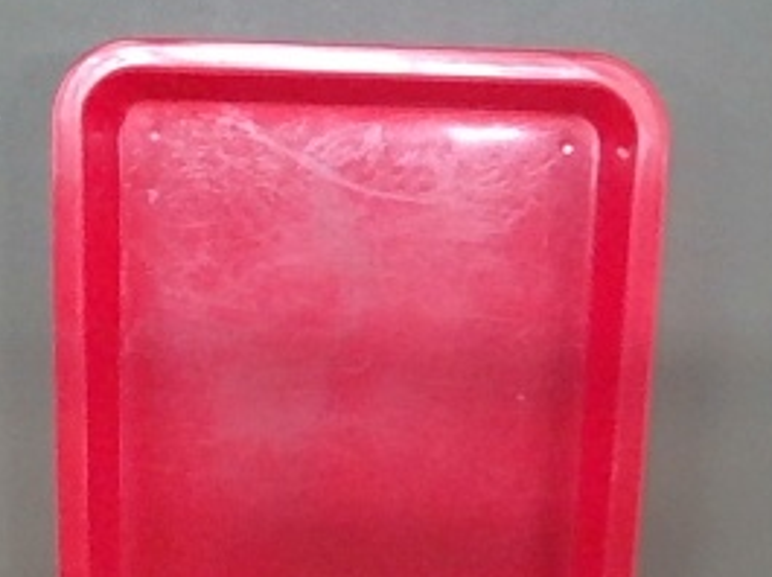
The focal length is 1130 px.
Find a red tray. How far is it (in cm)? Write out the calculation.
Location: (359, 275)
Edges: (59, 396), (644, 416)
Span in pixels = sqrt((644 - 59)^2 + (416 - 396)^2) = 585 px
Actual span ≈ 26.1 cm
Distance from the camera = focal length * actual span / span in pixels = 1130 * 26.1 / 585 = 50.4 cm
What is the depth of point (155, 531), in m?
0.544
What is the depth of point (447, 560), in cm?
54.4
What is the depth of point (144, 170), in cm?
51.3
